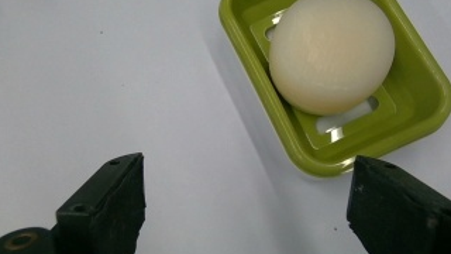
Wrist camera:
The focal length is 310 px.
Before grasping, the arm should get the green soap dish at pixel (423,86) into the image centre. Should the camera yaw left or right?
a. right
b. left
a

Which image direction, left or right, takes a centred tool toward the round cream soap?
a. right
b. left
a

